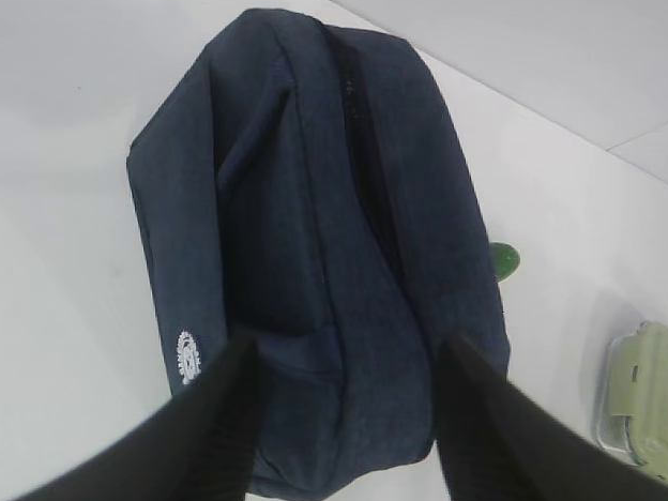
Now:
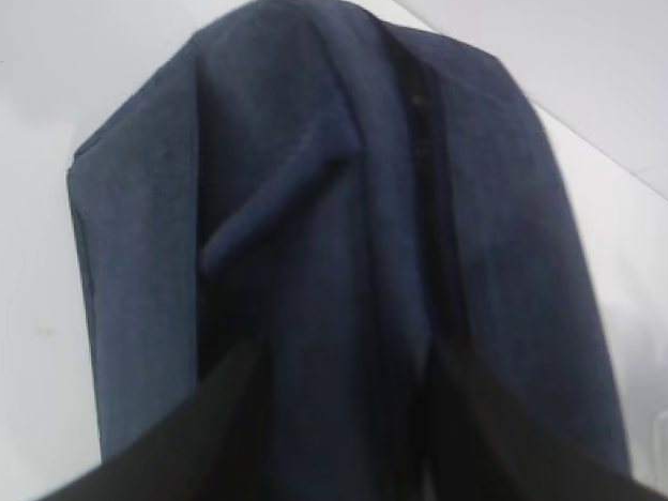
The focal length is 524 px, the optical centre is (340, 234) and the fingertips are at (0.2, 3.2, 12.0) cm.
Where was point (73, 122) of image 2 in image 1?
[126, 126]
